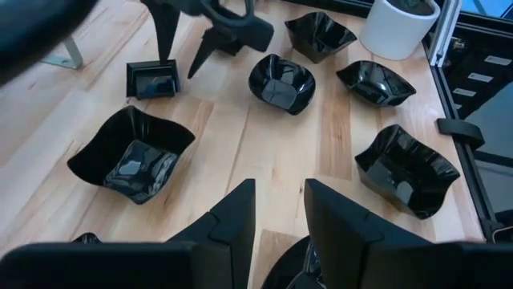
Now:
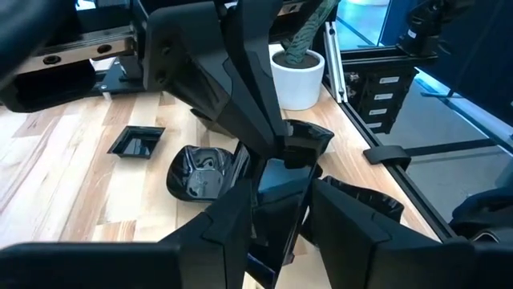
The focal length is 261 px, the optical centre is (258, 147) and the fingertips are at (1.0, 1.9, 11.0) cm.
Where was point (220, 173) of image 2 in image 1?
[293, 88]
